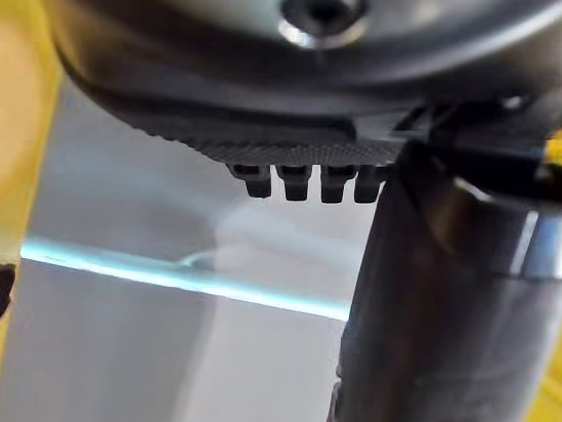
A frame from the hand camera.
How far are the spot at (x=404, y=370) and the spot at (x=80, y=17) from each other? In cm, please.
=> 7.7 cm
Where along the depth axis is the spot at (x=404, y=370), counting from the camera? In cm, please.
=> 5.0 cm
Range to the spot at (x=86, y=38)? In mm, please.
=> 56 mm
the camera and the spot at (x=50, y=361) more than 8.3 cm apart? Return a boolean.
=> true
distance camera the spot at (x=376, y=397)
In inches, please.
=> 2.3 in
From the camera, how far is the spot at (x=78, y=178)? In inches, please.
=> 7.6 in
